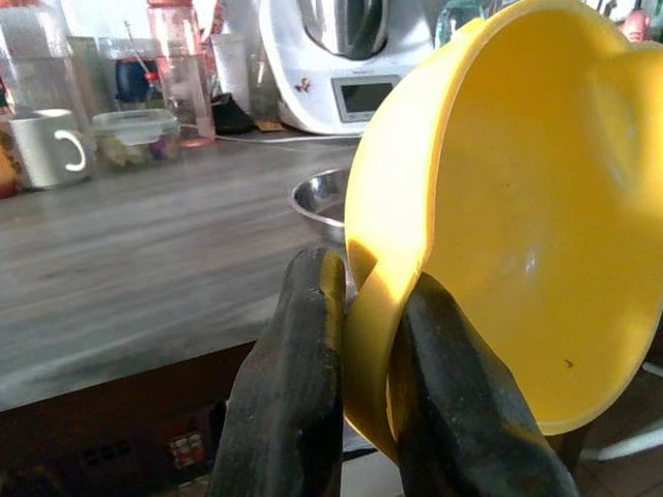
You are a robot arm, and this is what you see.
By my estimate, the point at (65, 251) is 36.1 cm from the camera.
By my estimate, the yellow bowl at (518, 227) is 16.9 cm from the camera.
By my estimate, the point at (247, 264) is 32.7 cm from the camera.
By my estimate, the point at (134, 260) is 34.1 cm from the camera.
By my estimate, the point at (388, 351) is 7.3 cm from the camera.
By my estimate, the point at (274, 181) is 51.6 cm from the camera.
